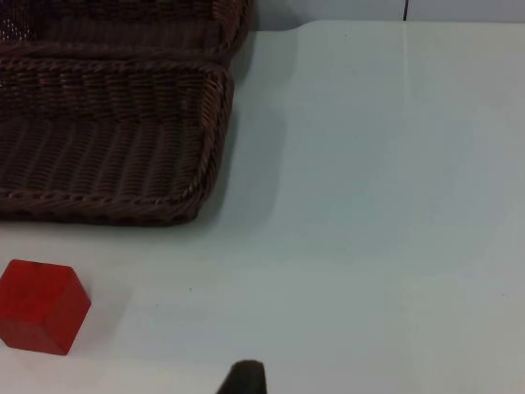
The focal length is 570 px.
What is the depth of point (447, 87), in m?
0.629
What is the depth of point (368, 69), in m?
0.654
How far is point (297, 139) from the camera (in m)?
0.582
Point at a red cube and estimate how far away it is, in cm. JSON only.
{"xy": [40, 301], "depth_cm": 40.6}
